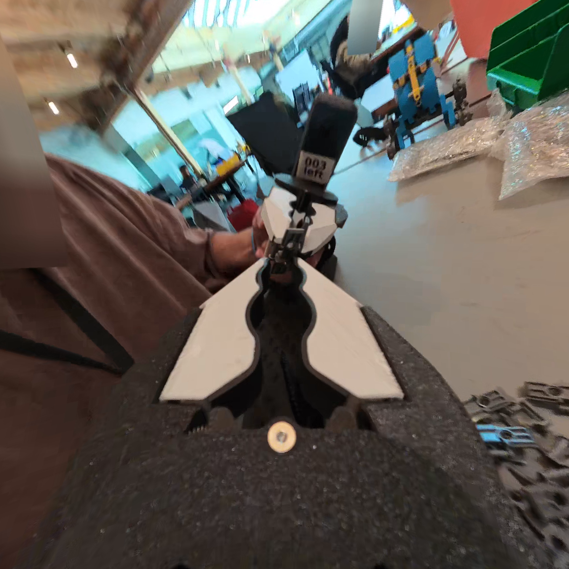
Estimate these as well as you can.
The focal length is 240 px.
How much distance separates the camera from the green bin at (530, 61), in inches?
It's about 15 in away.

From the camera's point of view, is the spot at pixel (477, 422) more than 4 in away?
yes

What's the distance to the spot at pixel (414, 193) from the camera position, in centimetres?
The spot at pixel (414, 193) sits about 36 cm away.

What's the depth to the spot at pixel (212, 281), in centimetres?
Maybe 46 cm.

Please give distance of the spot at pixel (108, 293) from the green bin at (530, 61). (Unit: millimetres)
Around 696 mm, point to point.

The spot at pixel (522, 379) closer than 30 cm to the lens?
yes

